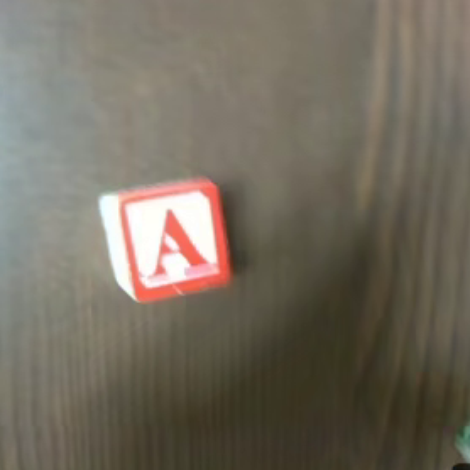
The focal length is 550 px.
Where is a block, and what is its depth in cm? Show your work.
Position in the image: (163, 222)
Edges: (156, 184), (175, 296)
Size in the image = sqrt((175 - 156)^2 + (296 - 184)^2) = 114 px
Real size: about 3.2 cm
Depth = focal length * real size / size in the image = 550 * 3.2 / 114 = 15.4 cm
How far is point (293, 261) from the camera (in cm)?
20.4
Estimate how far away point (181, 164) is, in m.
0.185
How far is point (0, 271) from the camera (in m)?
0.174
